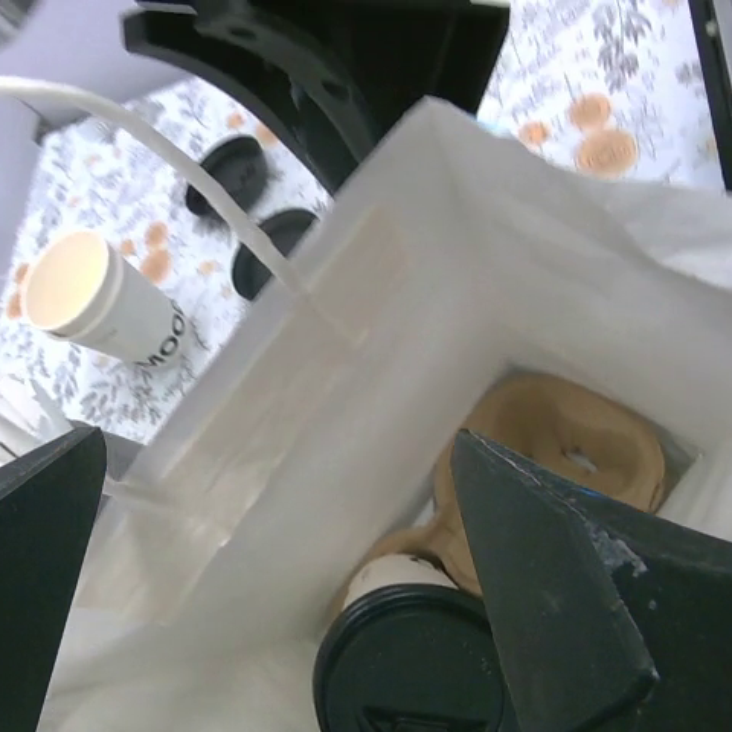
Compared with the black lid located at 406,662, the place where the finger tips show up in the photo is higher.
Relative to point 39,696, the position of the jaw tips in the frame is higher.
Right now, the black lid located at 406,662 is 0.143 metres from the gripper tips.
